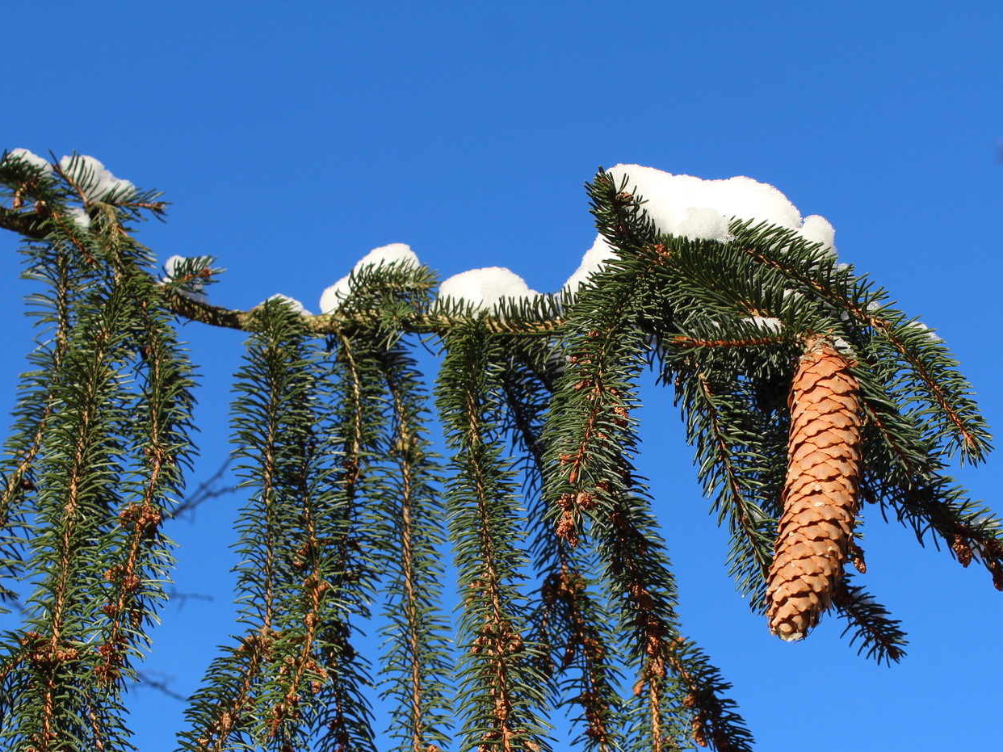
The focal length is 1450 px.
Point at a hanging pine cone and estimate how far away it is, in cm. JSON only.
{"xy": [816, 492], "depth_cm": 58.4}
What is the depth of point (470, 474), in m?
0.695
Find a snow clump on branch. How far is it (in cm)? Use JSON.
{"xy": [704, 211], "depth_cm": 70.8}
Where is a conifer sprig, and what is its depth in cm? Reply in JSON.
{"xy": [500, 662], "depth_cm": 63.3}
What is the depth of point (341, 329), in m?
0.755
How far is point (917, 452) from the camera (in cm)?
64.3
